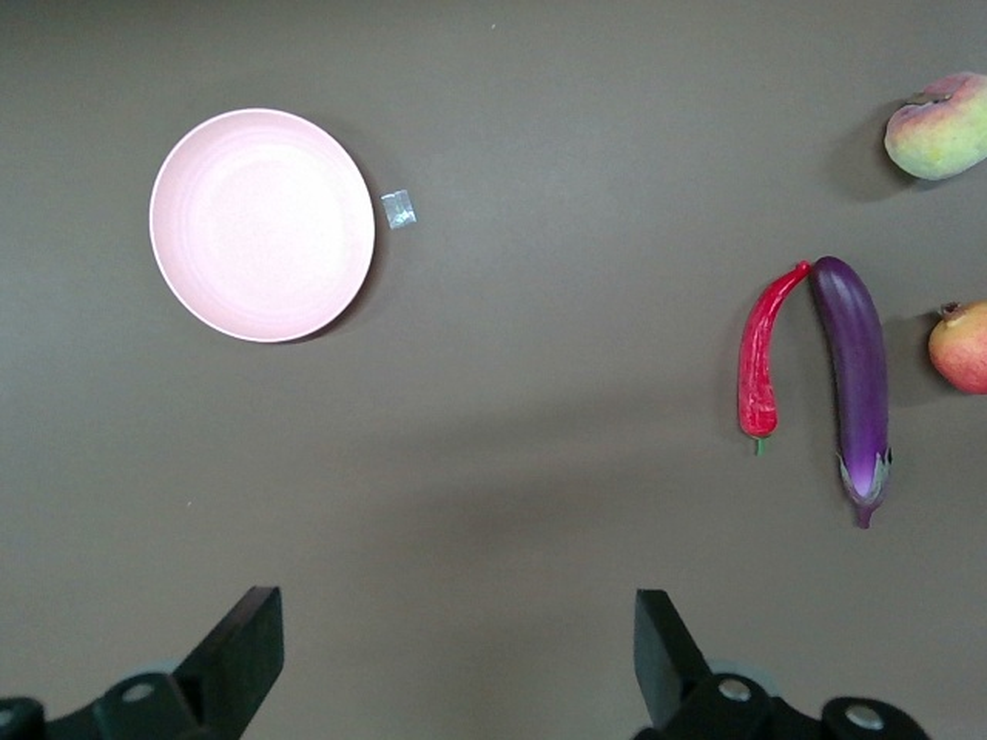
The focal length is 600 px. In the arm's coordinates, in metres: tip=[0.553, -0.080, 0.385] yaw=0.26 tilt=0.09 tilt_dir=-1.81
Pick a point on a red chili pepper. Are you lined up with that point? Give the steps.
Red chili pepper: at (756, 393)
Where the gripper would land: (506, 372)
Offset right in the image ≈ 0.222 m
Offset up in the image ≈ -0.019 m
Image right, in the arm's axes = (cos(yaw), sin(yaw)) = (cos(0.26), sin(0.26)) = (0.966, 0.257)
Image up, in the arm's axes = (-sin(yaw), cos(yaw)) = (-0.257, 0.966)
Move = offset right × image right + offset up × image up = 0.222 × (0.966, 0.257) + (-0.019) × (-0.257, 0.966) = (0.219, 0.039) m
Goal = tip + move = (0.553, -0.080) + (0.219, 0.039) = (0.772, -0.041) m
Length of the move = √(0.219² + 0.039²) = 0.222 m
Lined up (within 0.02 m)? 0.222 ≥ 0.02, so no
